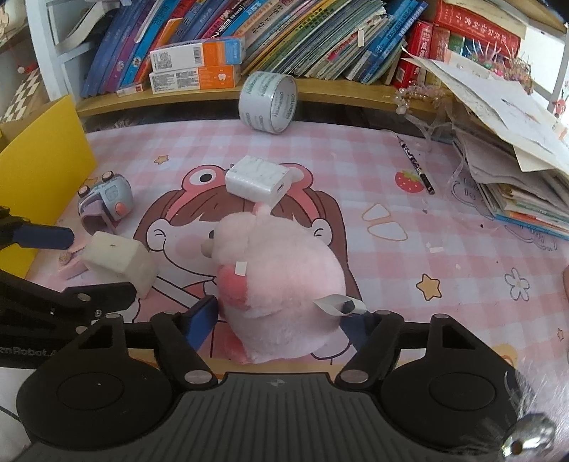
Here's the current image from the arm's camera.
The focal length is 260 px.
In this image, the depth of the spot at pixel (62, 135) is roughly 22.9 cm.
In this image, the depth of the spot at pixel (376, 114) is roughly 39.3 cm.
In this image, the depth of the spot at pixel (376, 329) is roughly 7.9 cm.
